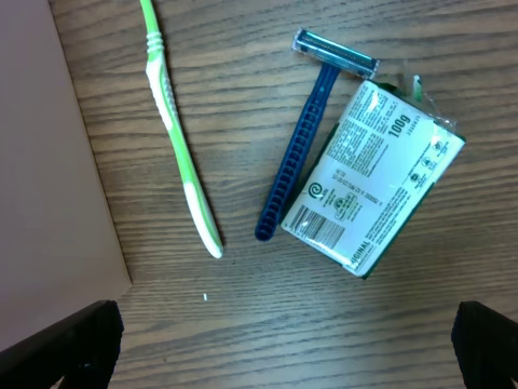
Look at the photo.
Operator: If a box is put right beside the blue razor at column 339, row 57 on its left-hand side in the picture, is it horizontally closer to the toothbrush at column 157, row 66 than the blue razor at column 339, row 57 is?
Robot: Yes
Operator: Which way would a fan aimed from the toothbrush at column 157, row 66 at the blue razor at column 339, row 57 push the air, right or left as seen by the camera?
Robot: Right
